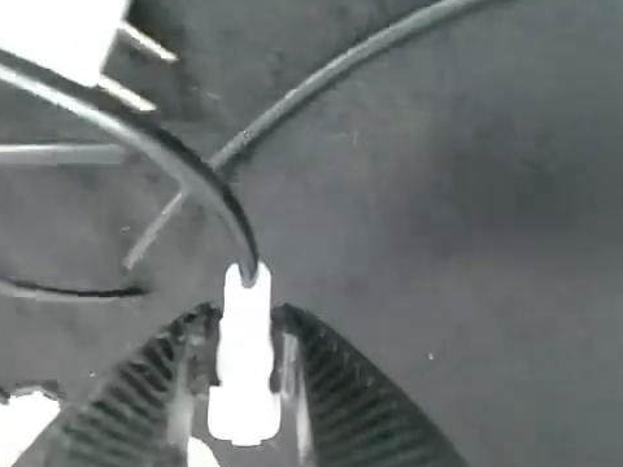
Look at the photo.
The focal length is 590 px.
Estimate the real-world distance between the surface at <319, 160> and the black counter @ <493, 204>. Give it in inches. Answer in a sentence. From the surface at <319, 160> to the black counter @ <493, 204> it is 1.6 in.
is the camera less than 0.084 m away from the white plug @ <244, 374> no
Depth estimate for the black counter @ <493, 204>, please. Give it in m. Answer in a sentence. The distance between the lens and the black counter @ <493, 204> is 0.141 m.
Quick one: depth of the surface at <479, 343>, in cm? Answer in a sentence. In this image, the depth of the surface at <479, 343> is roughly 17.3 cm.
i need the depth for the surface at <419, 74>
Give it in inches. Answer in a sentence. The distance from the camera to the surface at <419, 74> is 4.8 in.
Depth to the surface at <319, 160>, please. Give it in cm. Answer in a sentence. The surface at <319, 160> sits 13.9 cm from the camera.
